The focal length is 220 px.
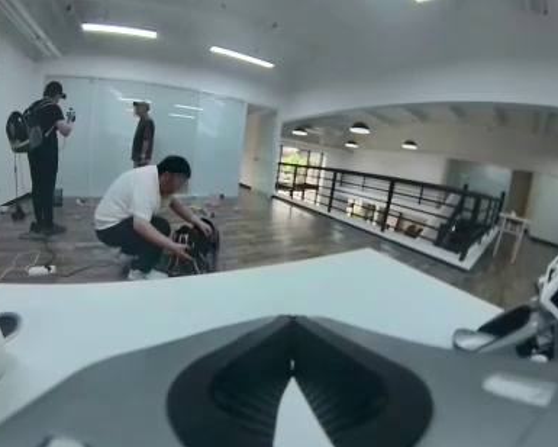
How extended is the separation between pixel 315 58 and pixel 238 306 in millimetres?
5306

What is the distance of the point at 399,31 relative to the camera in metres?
2.476

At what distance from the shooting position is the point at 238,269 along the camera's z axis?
6.087ft

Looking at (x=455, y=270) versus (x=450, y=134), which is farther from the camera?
(x=450, y=134)

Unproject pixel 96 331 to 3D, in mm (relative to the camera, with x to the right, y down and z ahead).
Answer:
(-224, 133, 211)

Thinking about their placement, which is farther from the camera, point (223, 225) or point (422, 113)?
point (422, 113)

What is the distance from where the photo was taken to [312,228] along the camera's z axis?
3.290 m

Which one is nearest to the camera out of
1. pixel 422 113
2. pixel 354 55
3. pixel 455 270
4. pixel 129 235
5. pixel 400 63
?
pixel 129 235

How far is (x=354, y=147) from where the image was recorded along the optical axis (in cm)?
535.4

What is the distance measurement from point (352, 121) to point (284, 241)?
3.949m

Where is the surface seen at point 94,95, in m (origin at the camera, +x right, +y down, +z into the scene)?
(-3.437, -2.352, 3.029)

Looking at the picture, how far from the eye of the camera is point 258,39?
369.1 cm

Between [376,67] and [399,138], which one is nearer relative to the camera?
[376,67]

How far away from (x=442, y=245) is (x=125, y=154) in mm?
5712

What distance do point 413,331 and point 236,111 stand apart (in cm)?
513.2

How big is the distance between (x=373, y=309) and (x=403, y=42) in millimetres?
4010

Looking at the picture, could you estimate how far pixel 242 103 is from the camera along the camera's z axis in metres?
4.533

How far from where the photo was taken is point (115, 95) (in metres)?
3.229

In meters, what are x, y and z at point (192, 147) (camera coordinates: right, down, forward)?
(-1.822, -1.583, 4.278)

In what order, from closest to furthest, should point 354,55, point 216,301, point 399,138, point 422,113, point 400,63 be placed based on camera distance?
point 216,301, point 400,63, point 354,55, point 422,113, point 399,138

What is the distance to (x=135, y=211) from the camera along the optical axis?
1310 millimetres

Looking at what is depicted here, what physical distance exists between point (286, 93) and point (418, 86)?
3.310m

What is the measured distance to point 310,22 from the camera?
3.032m
